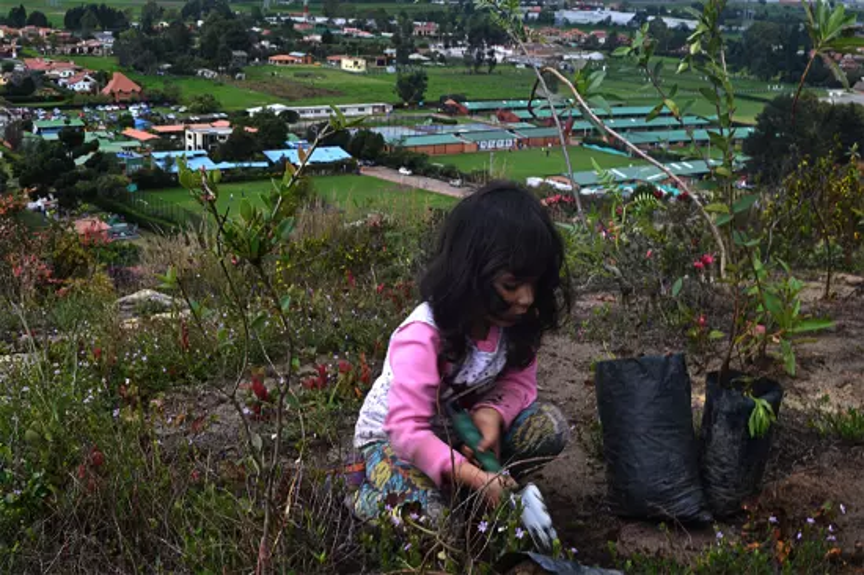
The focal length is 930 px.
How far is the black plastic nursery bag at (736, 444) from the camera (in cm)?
230.9
